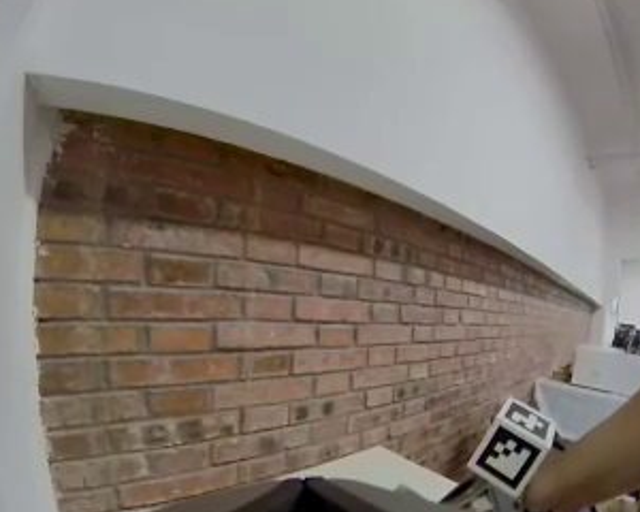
the spot at pixel column 16, row 502 further than 0.5 metres from cam
a: Yes
b: No
Answer:
b
Depth of the spot at pixel column 295, row 242 from the viewer?
a: 0.155 metres
b: 0.074 metres
c: 0.691 metres
d: 0.328 metres
Answer:
c
how about the spot at pixel column 231, row 84, is it farther than 0.23 metres from the camera
a: No
b: Yes
Answer:
b
How far is the spot at pixel column 112, row 355 from me, looking through this camera?
a: 0.045 metres
b: 0.206 metres
c: 0.442 metres
d: 0.096 metres
Answer:
c
Estimate the distance from the camera to the spot at pixel column 515, row 120.
a: 1.230 metres
b: 2.455 metres
Answer:
a
Is the spot at pixel column 506, row 231 in front of the spot at pixel column 372, row 263, as seen from the camera?
a: No
b: Yes
Answer:
a
